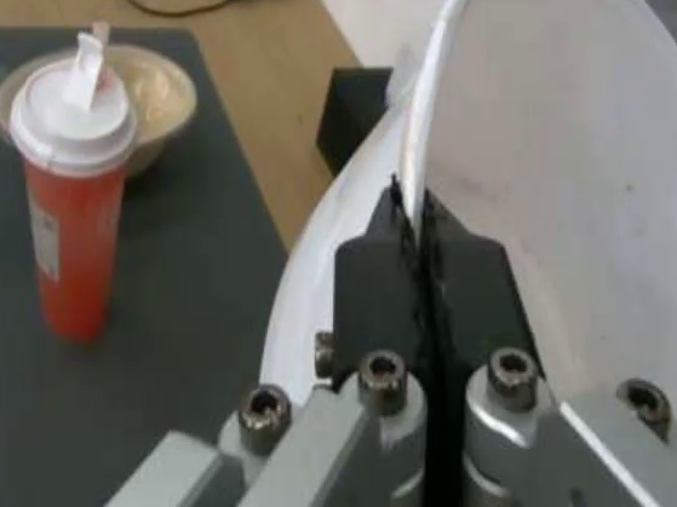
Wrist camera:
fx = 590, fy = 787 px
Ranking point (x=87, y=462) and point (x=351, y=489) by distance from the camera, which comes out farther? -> point (x=87, y=462)
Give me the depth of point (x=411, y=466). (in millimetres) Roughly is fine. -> 91
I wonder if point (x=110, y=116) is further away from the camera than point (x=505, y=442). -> yes
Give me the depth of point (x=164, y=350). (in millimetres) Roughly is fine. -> 581
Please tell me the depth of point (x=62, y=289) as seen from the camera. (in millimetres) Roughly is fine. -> 511
